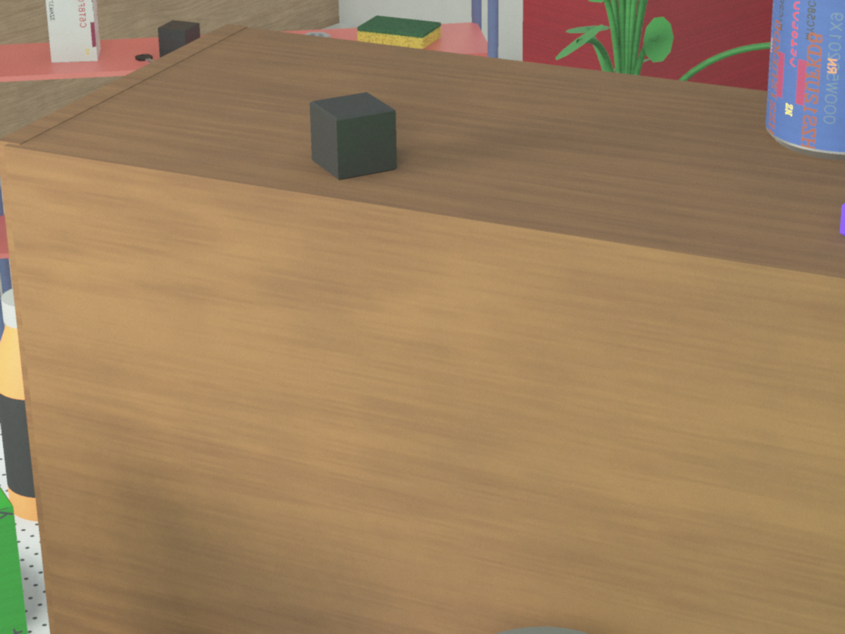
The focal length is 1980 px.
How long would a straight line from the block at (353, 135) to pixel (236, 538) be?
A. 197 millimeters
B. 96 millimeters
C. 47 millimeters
A
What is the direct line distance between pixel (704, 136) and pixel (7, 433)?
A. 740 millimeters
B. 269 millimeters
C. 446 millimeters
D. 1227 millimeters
C
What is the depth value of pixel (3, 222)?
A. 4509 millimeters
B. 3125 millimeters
B
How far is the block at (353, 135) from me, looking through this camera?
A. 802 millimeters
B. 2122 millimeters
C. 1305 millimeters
A
